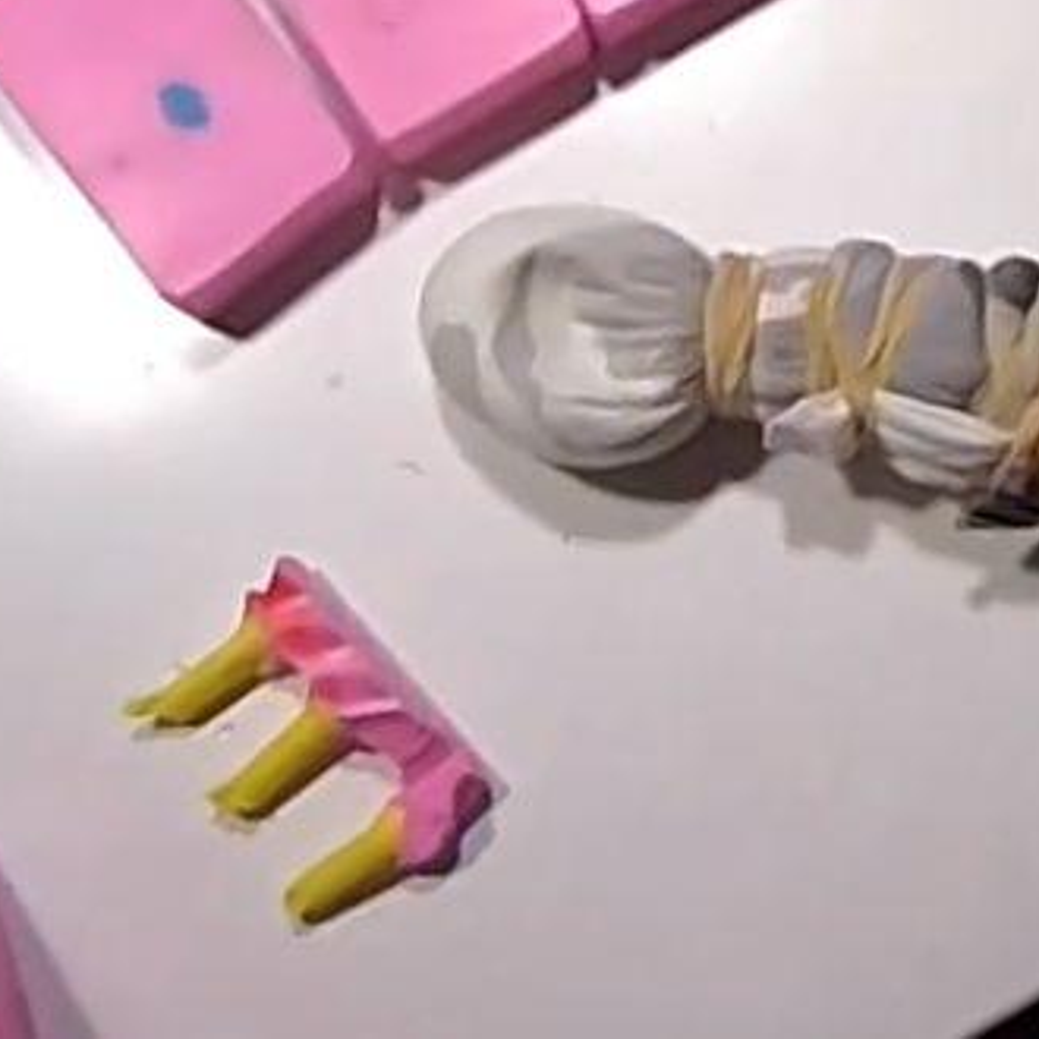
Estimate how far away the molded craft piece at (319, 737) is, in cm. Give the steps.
Endpoints: (242, 603), (462, 855)
Real span ~ 6.1 cm
Span in pixels = sqrt((462 - 242)**2 + (855 - 603)**2) = 335 px
Focal length ~ 1930 px
Distance = focal length * real span / span in pixels = 1930 * 6.1 / 335 = 35.1 cm
